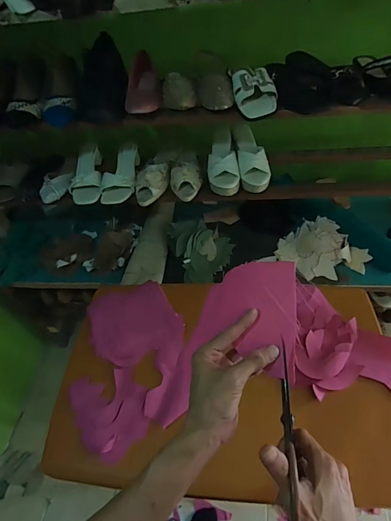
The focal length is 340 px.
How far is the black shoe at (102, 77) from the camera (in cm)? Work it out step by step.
Opposite edges: (105, 31), (96, 123)
True size across the line of sight ≈ 21.3 cm
Apparent size = √((105 − 96)² + (123 − 31)²) = 92 px
Depth = focal length × true size / apparent size = 340 × 21.3 / 92 = 78.7 cm
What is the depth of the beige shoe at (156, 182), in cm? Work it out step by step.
Opposite edges: (160, 152), (145, 207)
True size across the line of sight ≈ 16.1 cm
Apparent size = √((160 − 145)² + (207 − 152)²) = 57 px
Depth = focal length × true size / apparent size = 340 × 16.1 / 57 = 96.0 cm
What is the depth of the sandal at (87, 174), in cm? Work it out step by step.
Opposite edges: (86, 145), (84, 205)
True size across the line of sight ≈ 17.9 cm
Apparent size = √((86 − 84)² + (205 − 145)²) = 60 px
Depth = focal length × true size / apparent size = 340 × 17.9 / 60 = 101.4 cm
